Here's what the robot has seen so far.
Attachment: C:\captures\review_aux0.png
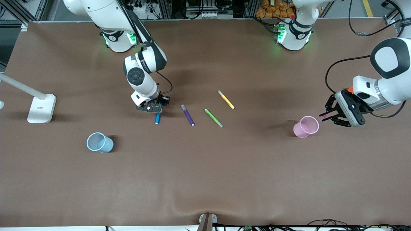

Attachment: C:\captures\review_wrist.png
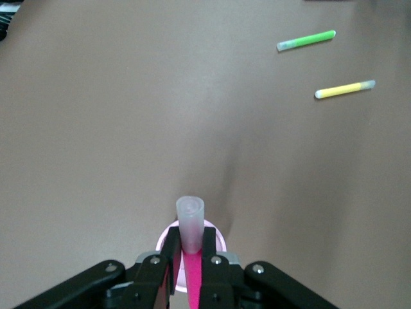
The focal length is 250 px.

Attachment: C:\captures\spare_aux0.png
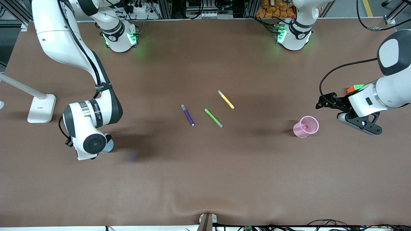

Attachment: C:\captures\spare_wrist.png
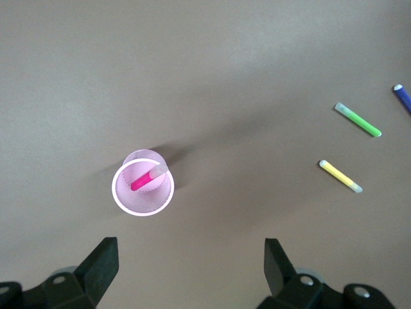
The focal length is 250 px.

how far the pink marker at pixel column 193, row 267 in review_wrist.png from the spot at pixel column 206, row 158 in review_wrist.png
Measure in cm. Approximately 28.7 cm.
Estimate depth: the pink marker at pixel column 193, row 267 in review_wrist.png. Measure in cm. Approximately 16.2 cm.
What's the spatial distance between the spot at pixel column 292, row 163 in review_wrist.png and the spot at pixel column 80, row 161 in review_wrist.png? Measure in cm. Approximately 37.0 cm.
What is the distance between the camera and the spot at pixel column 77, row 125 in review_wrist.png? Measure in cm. Approximately 42.5 cm.
